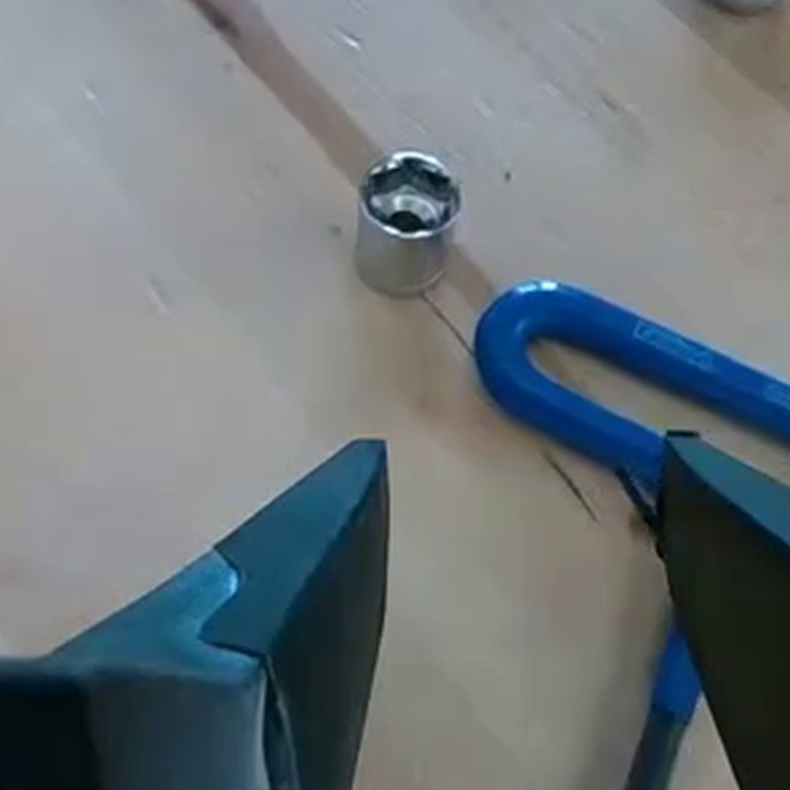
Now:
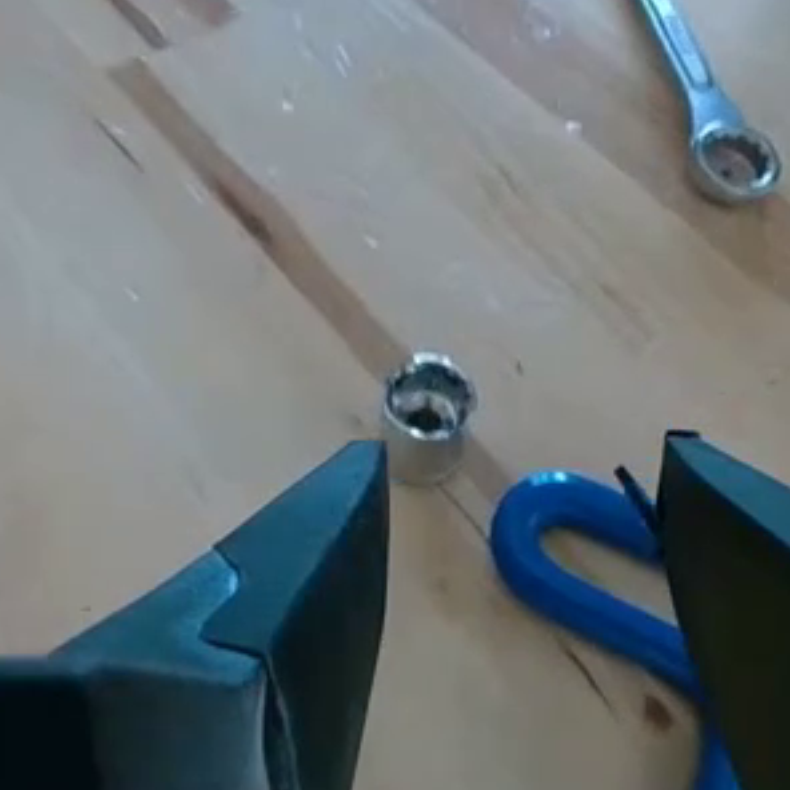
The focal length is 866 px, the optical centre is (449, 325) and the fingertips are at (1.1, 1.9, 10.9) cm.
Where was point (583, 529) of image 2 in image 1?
[573, 341]
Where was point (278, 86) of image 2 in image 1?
out of view
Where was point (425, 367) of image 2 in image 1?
[406, 164]
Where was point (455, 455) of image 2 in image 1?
[438, 262]
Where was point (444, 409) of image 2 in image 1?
[426, 211]
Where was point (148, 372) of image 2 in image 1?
[108, 176]
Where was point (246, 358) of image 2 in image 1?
[215, 162]
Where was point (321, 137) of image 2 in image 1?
out of view
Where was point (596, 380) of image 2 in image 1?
[591, 191]
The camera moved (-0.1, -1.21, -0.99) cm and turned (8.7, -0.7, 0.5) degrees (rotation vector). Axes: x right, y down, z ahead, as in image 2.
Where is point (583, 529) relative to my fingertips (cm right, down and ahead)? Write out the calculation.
In image 1: (573, 341)
Lens distortion: small
With the camera's turn undone = (573, 341) rotated by (-8.7, 0.7, -0.5) degrees = (586, 473)
Parallax in y = 473 - 529 = -56 px
Pixels from centre = 473 - 325 = 148 px
Depth = (focal length · move down - pixels from centre · move ahead) / parallax = (866 · (-1.21) - 148 · (-0.99)) / (-56) = (-1047.86 - (-146.52)) / (-56) = -901.34 / (-56) = 16.1 cm
Right of the camera = (x - centre x) · depth / focal length = (583 - 449) · 16.1 / 866 = 2.5 cm
Down from the camera = (y - centre y) · depth / focal length = (529 - 325) · 16.1 / 866 = 3.8 cm
Offset = (right, down, depth) - fingertips = (2.5, 3.8, 16.1) - (1.1, 1.9, 10.9) = (1.4, 1.9, 5.2) cm
Between the fingers? no
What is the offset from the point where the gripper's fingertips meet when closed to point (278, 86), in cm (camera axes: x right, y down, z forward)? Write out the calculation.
In image 1: out of view, so can't triangulate
Estimated depth ≈ 22.5 cm
Right of the camera = (x - centre x) · depth / focal length = (278 - 449) · 22.5 / 866 = -4.4 cm
Down from the camera = (y - centre y) · depth / focal length = (86 - 325) · 22.5 / 866 = -6.2 cm
Offset = (right, down, depth) - fingertips = (-4.4, -6.2, 22.5) - (1.1, 1.9, 10.9) = (-5.5, -8.1, 11.6) cm
Between the fingers? no
